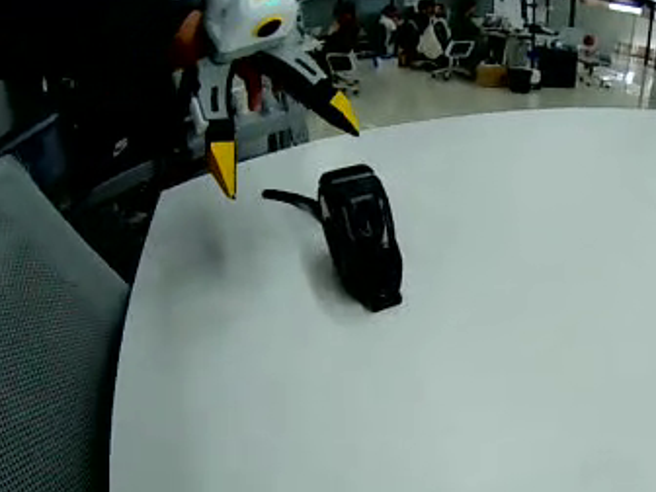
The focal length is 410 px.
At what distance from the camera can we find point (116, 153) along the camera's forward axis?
1.036 metres

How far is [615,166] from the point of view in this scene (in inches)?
18.92

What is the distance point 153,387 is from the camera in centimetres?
27.6

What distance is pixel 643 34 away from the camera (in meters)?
4.235

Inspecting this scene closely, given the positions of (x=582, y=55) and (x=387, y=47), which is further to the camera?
(x=387, y=47)

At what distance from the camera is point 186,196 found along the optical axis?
590 mm

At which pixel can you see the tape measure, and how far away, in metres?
(360, 237), 0.290 metres

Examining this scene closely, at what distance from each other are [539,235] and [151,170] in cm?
102.1

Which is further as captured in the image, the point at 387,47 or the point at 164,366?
the point at 387,47

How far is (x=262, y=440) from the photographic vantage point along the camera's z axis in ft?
0.726

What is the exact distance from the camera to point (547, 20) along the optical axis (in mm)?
4751

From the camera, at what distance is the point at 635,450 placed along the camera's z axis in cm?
15.7

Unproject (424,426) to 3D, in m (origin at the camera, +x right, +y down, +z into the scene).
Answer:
(0.051, 0.099, 0.208)

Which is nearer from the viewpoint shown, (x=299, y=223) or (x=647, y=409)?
(x=647, y=409)

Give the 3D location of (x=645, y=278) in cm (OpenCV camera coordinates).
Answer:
(26.3, 1.7, 27.4)

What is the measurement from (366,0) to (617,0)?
3714 millimetres

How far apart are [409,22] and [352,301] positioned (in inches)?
246.02

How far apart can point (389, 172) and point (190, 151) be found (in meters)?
0.758
